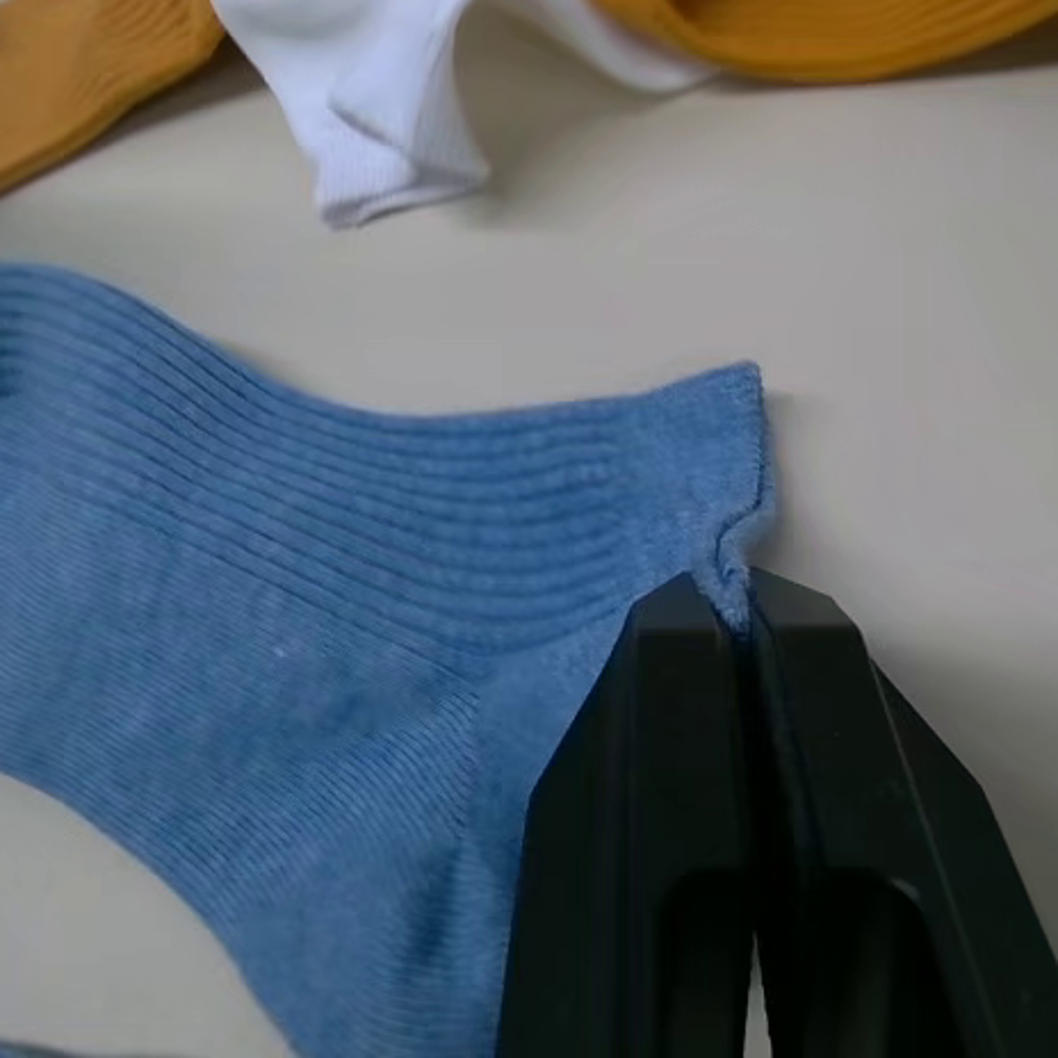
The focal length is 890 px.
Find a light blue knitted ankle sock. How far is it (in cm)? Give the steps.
Pixel: (290, 635)
Edges: (260, 1000), (342, 408)
Size in pixels = √((342 - 260)² + (1000 - 408)²) = 598 px
Physical size ≈ 8.4 cm
Distance = focal length · physical size / size in pixels = 890 · 8.4 / 598 = 12.5 cm
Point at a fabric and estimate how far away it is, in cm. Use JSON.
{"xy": [352, 42], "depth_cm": 19.3}
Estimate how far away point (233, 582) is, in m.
0.132
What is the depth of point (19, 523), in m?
0.152
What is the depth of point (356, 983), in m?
0.097
